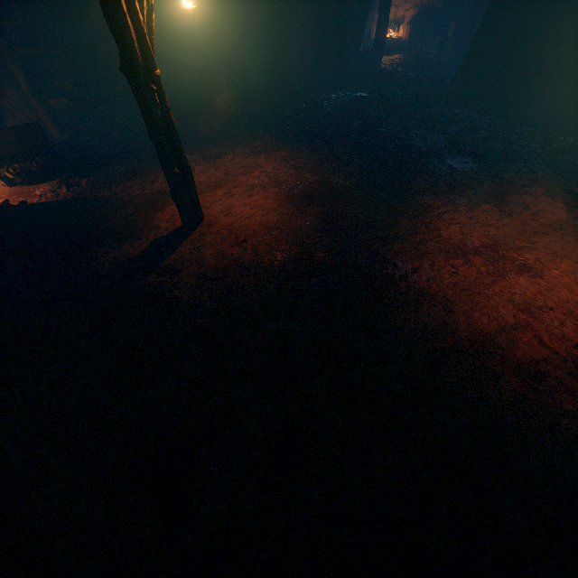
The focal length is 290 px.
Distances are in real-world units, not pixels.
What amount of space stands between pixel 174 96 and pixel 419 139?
842cm

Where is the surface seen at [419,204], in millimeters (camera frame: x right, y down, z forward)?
(3108, -2011, 6883)

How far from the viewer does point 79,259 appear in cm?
629

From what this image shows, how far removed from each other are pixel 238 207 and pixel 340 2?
396 inches

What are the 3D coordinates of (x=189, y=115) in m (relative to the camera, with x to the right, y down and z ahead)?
(-3.57, -6.22, 10.34)

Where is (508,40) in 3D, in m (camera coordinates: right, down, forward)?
(7.06, -7.99, 9.28)

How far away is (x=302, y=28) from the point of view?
11.6m

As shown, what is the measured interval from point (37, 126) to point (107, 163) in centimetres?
180

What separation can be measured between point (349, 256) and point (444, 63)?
1599cm

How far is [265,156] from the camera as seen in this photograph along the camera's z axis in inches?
352

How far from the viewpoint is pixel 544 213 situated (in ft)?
21.9

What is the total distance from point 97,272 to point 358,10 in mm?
14962

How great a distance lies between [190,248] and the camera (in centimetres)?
636

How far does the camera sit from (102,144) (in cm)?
989

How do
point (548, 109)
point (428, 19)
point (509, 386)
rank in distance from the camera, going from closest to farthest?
point (509, 386) → point (548, 109) → point (428, 19)

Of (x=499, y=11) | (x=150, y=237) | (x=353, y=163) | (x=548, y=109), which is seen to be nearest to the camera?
(x=150, y=237)

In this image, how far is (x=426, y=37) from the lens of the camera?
17.0 metres

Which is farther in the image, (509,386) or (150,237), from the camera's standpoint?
(150,237)

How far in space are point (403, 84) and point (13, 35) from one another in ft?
46.9

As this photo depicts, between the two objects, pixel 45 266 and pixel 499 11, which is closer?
pixel 45 266

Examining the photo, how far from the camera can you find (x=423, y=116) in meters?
10.7

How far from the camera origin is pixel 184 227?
679 centimetres
